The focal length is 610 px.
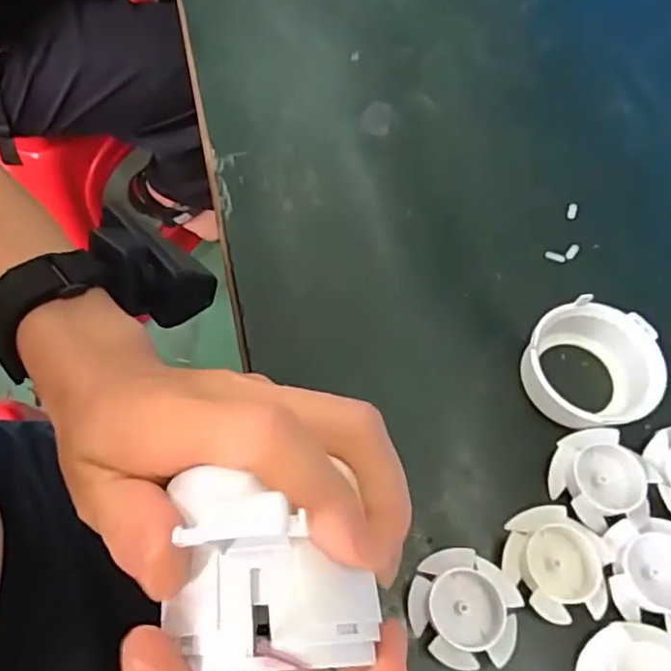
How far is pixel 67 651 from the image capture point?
0.38m

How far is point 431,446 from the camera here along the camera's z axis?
0.29m

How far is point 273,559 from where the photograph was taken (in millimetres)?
156

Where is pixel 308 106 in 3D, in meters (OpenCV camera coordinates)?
(-0.017, -0.138, 0.357)

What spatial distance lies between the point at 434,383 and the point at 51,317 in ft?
0.57

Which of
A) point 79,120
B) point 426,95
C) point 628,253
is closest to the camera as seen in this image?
point 628,253

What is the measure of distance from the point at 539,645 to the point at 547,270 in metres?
0.17

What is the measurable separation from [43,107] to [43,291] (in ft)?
1.53

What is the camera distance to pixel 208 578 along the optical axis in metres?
0.15

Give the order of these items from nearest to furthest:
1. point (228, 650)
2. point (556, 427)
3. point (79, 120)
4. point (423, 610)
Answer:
1. point (228, 650)
2. point (423, 610)
3. point (556, 427)
4. point (79, 120)

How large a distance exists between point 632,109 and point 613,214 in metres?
0.08

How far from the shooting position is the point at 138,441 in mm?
176

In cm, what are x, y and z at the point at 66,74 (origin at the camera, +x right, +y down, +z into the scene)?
(-28.2, -27.3, 58.9)

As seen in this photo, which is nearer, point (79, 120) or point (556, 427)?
point (556, 427)

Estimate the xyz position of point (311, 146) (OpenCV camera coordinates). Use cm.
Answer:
(-1.5, -11.0, 34.5)

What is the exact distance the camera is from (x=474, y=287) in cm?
31.9

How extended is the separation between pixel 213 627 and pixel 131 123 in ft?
1.97

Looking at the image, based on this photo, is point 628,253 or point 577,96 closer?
point 628,253

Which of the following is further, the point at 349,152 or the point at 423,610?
the point at 349,152

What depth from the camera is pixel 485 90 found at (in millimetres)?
376

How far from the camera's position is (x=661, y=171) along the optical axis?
358 mm

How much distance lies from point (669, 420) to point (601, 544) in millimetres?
68

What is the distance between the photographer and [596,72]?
385 millimetres
